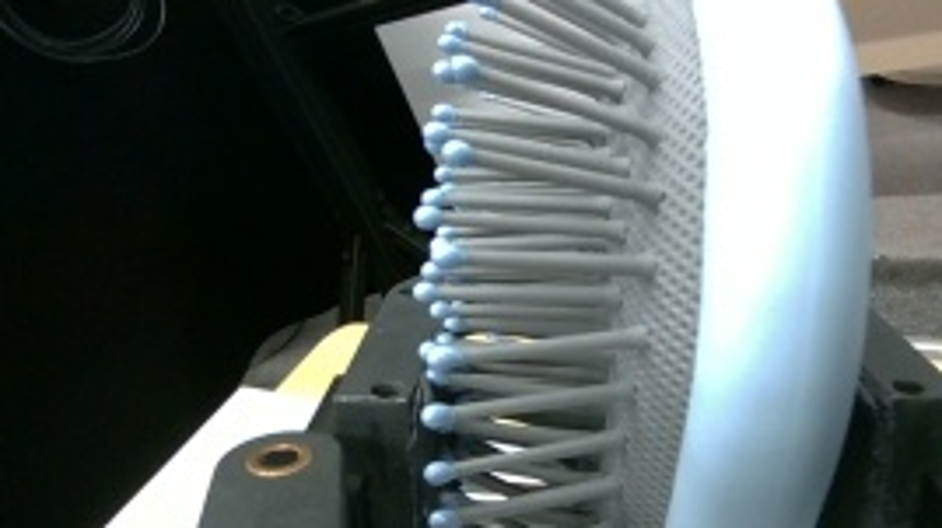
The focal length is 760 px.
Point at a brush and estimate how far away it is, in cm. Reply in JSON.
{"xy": [646, 204], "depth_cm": 7.4}
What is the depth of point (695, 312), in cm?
6.8
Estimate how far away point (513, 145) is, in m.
0.080
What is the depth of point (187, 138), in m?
1.351
